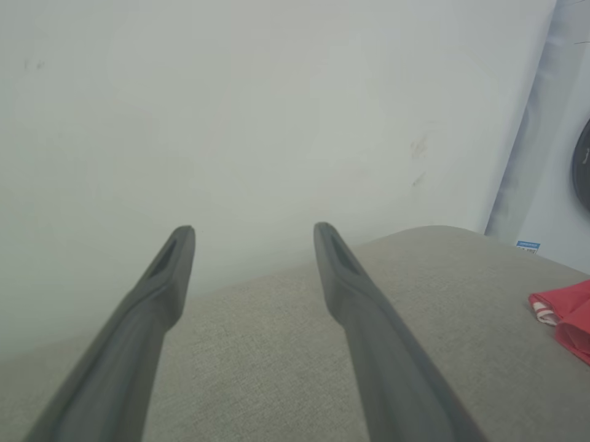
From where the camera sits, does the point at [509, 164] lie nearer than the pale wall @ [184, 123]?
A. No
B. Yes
A
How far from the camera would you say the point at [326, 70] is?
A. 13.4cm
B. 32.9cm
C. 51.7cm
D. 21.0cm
C
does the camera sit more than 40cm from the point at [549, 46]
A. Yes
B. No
A
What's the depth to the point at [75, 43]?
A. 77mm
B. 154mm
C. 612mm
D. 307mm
D
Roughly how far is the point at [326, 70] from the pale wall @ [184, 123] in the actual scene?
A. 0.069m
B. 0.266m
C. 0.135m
B
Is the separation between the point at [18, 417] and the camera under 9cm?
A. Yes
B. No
B
